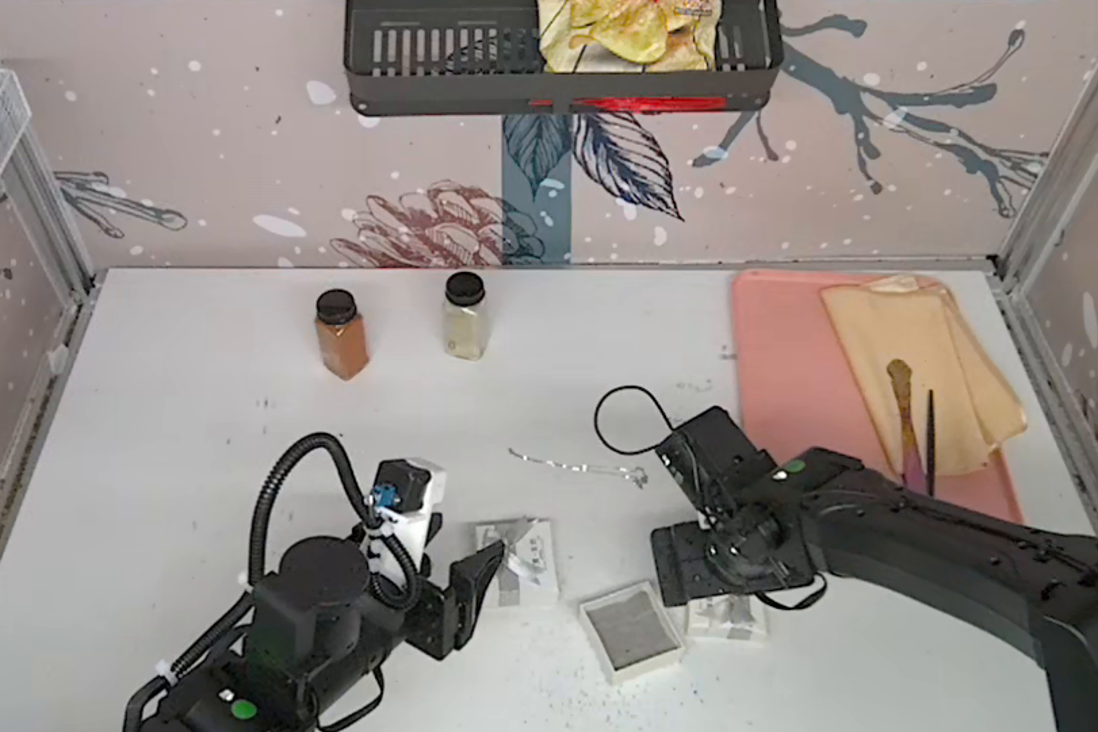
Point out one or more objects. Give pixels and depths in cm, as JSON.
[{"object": "pale spice jar", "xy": [465, 313], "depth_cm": 108.5}, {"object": "iridescent purple spoon", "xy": [899, 371], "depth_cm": 111.2}, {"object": "pink plastic tray", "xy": [806, 380], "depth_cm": 110.8}, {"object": "middle white jewelry box", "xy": [527, 577], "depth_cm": 91.7}, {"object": "orange spice jar", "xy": [341, 334], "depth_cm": 106.7}, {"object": "beige folded cloth", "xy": [890, 318], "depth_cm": 116.3}]
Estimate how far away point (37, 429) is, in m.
1.148
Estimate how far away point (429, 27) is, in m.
0.955
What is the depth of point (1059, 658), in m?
0.474
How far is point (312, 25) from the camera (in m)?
1.023
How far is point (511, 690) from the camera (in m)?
0.896
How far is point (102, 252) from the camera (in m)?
1.250
